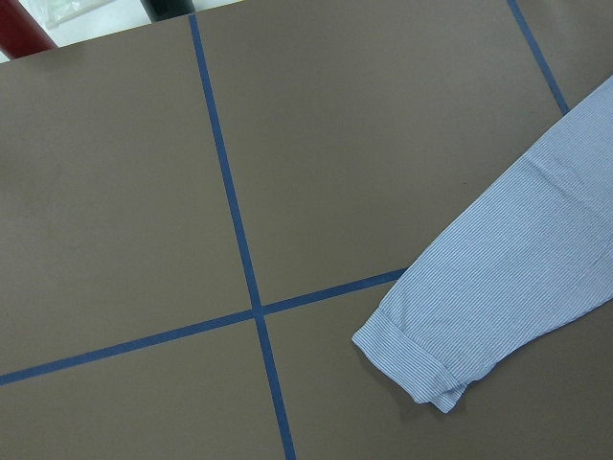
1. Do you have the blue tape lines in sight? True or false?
true
